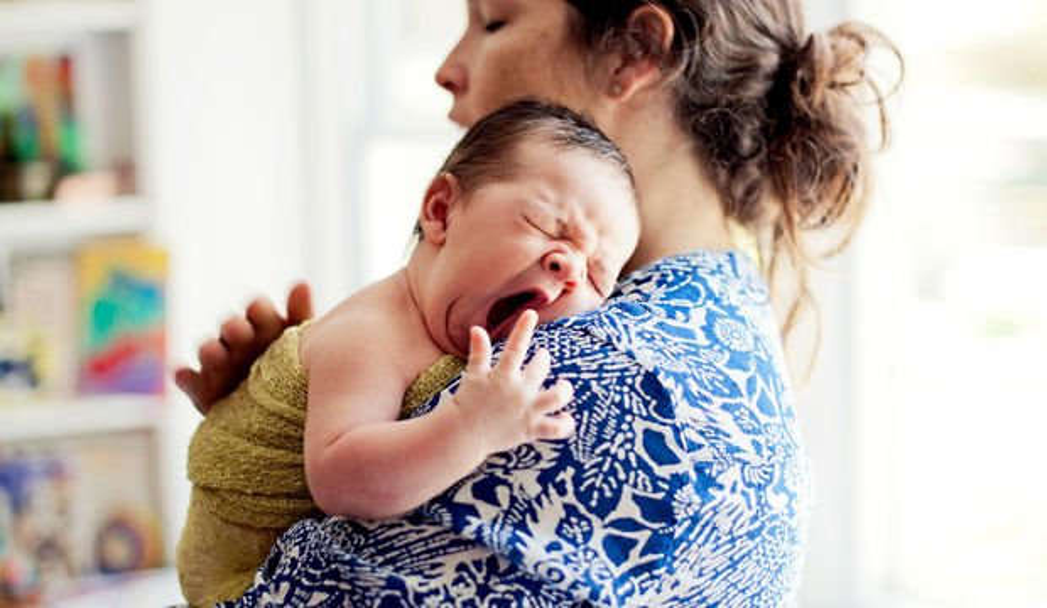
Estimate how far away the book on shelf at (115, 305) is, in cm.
315.6
